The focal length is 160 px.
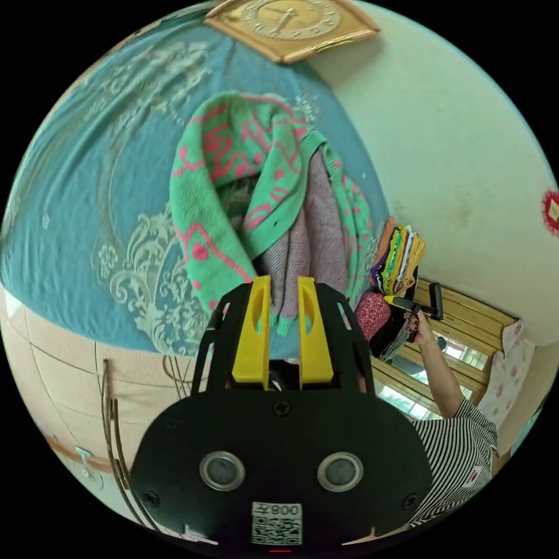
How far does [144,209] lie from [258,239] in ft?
0.90

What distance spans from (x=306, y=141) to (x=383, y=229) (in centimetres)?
82.2

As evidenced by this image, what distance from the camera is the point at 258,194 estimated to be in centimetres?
35.0

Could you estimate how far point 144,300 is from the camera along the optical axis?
30.4cm

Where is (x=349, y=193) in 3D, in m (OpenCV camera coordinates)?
(0.271, -0.371, 0.571)

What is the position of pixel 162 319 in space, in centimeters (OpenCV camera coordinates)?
(-30.2, 8.9, 34.3)

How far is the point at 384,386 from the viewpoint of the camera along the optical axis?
1.59 metres

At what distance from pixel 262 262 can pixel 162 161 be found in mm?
349

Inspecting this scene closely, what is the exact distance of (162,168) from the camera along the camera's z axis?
238mm

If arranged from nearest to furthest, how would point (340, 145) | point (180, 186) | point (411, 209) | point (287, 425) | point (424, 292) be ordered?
point (287, 425) → point (180, 186) → point (340, 145) → point (411, 209) → point (424, 292)

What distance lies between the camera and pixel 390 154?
21.45 inches

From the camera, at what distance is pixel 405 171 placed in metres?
0.58

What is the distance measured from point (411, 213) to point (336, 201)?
2.565ft

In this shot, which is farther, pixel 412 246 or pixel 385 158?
pixel 412 246

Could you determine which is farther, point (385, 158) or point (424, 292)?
point (424, 292)

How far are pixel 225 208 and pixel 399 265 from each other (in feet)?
3.32

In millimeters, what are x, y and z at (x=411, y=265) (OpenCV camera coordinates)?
(816, -122, 835)

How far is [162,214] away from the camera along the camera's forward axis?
27.8 centimetres

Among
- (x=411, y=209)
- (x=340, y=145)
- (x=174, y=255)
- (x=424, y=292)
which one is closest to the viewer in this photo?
(x=174, y=255)

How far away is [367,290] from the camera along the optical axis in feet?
3.44

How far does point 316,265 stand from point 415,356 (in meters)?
1.88

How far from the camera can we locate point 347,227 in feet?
1.94

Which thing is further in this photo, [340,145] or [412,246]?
[412,246]
